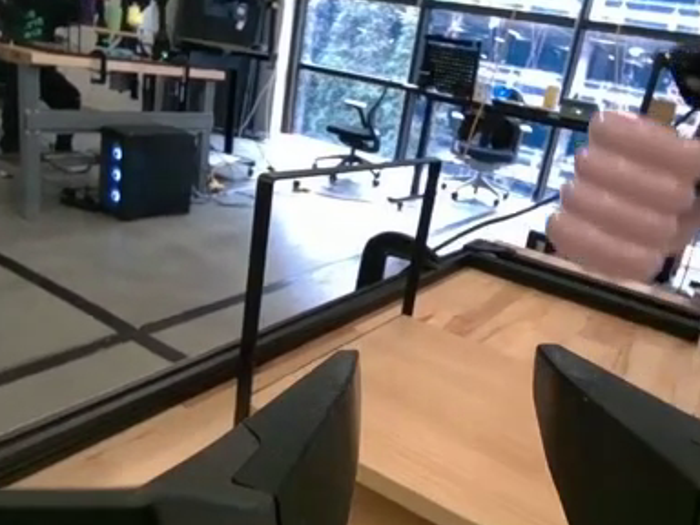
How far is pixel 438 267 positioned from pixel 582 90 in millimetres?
3526

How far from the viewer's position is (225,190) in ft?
12.16

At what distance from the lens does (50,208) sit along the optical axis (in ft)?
10.13

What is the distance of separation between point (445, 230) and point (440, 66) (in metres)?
1.03

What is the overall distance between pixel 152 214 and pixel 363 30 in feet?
7.50

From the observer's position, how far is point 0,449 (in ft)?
1.07

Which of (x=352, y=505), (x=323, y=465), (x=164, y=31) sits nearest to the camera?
(x=323, y=465)

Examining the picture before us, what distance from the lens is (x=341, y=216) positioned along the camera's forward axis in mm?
3687

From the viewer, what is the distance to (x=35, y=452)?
332 mm

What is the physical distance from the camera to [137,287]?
238.1cm

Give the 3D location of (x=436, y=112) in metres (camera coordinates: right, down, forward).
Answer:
(0.557, -0.955, 3.736)

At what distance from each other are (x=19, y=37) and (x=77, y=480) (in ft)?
9.53

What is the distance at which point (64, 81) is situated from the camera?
2923 mm

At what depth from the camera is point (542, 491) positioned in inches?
12.24

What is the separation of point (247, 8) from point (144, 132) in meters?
1.19

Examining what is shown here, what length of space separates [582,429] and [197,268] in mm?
2663

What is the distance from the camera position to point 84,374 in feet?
5.82

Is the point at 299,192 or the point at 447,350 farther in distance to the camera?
the point at 299,192

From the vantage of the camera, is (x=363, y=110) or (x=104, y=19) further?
(x=363, y=110)

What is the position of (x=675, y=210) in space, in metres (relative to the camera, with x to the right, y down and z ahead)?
(0.216, -0.034, 0.376)

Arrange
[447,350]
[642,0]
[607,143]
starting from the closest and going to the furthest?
[607,143] → [447,350] → [642,0]

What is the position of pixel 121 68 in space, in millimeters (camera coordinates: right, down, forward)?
(-1010, -862, 2698)

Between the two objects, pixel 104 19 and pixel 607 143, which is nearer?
pixel 607 143
